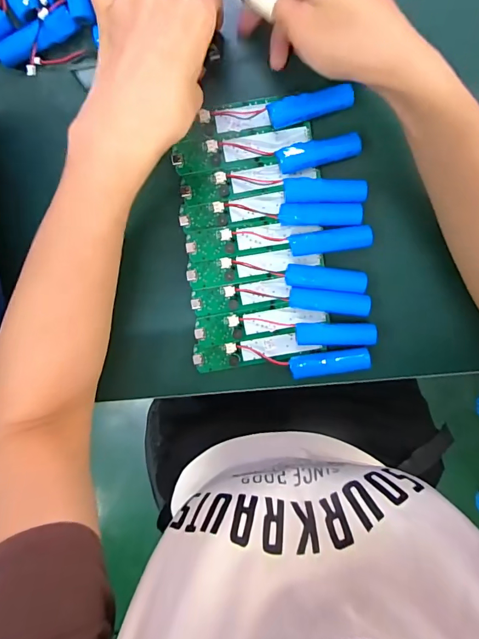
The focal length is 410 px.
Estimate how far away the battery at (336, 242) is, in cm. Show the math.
Endpoints: (289, 246), (373, 235)
Actual size ≈ 7.0 cm
Size in the image = √((373 − 289)² + (246 − 235)²) = 85 px
Distance = focal length × actual size ÷ size in the image = 410 × 7.0 ÷ 85 = 33.8 cm
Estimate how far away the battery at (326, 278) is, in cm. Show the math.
Endpoints: (284, 274), (367, 282)
Actual size ≈ 7.0 cm
Size in the image = √((367 − 284)² + (282 − 274)²) = 83 px
Distance = focal length × actual size ÷ size in the image = 410 × 7.0 ÷ 83 = 34.6 cm
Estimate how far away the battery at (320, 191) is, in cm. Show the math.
Endpoints: (283, 190), (368, 190)
Actual size ≈ 6.9 cm
Size in the image = 368 − 283 = 85 px
Distance = focal length × actual size ÷ size in the image = 410 × 6.9 ÷ 85 = 33.3 cm
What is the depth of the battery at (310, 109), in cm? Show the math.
Endpoints: (268, 117), (354, 92)
Actual size ≈ 7.1 cm
Size in the image = √((354 − 268)² + (117 − 92)²) = 90 px
Distance = focal length × actual size ÷ size in the image = 410 × 7.1 ÷ 90 = 32.3 cm
